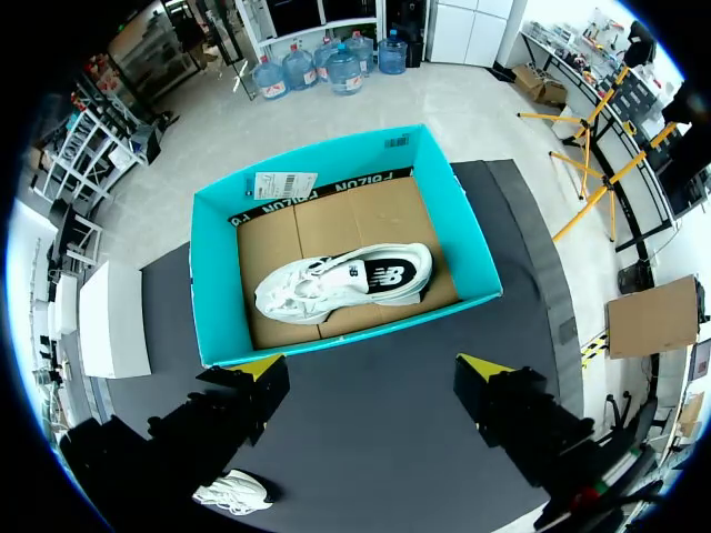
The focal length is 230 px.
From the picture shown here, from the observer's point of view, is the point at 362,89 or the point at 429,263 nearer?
the point at 429,263

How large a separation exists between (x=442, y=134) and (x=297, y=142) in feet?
3.469

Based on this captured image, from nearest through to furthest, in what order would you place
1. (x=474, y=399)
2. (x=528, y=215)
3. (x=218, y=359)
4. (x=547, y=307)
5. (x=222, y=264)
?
1. (x=474, y=399)
2. (x=218, y=359)
3. (x=222, y=264)
4. (x=547, y=307)
5. (x=528, y=215)

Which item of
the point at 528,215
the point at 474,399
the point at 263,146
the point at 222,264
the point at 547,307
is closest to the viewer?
the point at 474,399

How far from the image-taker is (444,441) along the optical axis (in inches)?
13.50

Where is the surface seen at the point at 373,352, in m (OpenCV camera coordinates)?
(0.002, 0.137, 0.387)

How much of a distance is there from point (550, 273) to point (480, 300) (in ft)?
1.037

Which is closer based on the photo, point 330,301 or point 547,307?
point 330,301

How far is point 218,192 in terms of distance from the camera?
321 millimetres

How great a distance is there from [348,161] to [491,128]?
1.784 meters

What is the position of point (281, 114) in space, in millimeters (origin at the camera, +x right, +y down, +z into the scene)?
(-770, -1344, 1537)

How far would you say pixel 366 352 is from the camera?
38.8cm

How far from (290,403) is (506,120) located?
235.4cm

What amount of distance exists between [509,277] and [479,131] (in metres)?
1.617

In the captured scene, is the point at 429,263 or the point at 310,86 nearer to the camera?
the point at 429,263

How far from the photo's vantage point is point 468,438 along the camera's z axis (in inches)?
13.43

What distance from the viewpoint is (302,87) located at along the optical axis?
62.61 inches

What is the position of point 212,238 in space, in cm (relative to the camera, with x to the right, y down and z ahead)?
(-28.1, -6.2, 33.8)

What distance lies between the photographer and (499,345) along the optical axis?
14.97 inches

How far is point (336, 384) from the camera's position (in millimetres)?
376

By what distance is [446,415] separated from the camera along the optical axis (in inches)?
14.01

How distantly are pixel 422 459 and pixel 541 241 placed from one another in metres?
0.523

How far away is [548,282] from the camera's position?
0.404 metres
